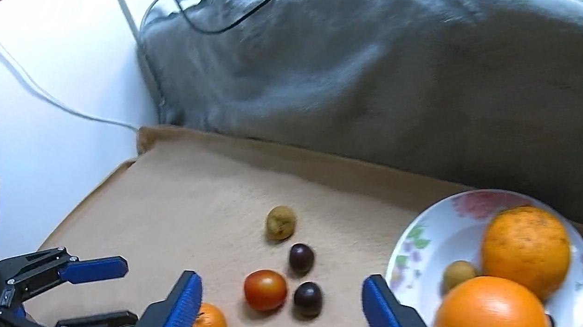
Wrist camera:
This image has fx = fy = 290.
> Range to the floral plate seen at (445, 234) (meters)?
approximately 0.190 meters
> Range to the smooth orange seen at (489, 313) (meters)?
approximately 0.104 meters
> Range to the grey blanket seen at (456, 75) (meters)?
approximately 0.152 meters
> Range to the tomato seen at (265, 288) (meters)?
approximately 0.200 meters
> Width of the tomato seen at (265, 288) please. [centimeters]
approximately 3.2 centimeters
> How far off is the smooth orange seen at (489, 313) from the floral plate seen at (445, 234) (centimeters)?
approximately 9.4 centimeters
